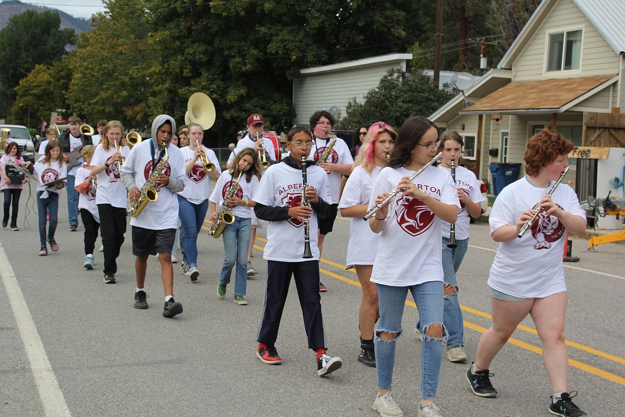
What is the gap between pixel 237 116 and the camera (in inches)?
1384

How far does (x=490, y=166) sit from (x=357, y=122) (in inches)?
242

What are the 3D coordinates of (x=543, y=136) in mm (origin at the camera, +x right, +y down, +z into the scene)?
(1540, -484, 4551)

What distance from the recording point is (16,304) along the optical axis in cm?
738

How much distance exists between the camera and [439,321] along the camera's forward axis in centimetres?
420

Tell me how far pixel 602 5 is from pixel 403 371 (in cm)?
1903

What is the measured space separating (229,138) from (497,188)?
1844cm

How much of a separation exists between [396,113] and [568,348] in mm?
20033

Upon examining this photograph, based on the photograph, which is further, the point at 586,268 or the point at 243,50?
the point at 243,50

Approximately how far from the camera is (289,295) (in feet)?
26.6

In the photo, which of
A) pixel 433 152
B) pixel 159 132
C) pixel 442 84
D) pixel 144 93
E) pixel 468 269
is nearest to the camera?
pixel 433 152

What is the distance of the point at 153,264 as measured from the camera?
9.97m

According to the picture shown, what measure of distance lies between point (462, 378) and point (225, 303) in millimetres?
3228

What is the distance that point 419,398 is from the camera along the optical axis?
4.62m

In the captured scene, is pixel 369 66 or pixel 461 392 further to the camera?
pixel 369 66

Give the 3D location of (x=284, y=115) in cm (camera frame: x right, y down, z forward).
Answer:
(-149, -491, 3612)

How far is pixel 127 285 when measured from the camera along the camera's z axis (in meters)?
8.52

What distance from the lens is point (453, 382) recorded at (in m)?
5.15

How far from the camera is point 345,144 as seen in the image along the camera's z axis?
27.4ft

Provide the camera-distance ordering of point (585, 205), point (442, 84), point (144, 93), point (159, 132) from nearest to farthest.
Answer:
1. point (159, 132)
2. point (585, 205)
3. point (442, 84)
4. point (144, 93)

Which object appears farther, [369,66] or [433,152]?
[369,66]

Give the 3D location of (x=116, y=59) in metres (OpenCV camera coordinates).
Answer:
(-13.18, -10.03, 45.75)

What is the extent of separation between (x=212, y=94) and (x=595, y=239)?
83.7 ft
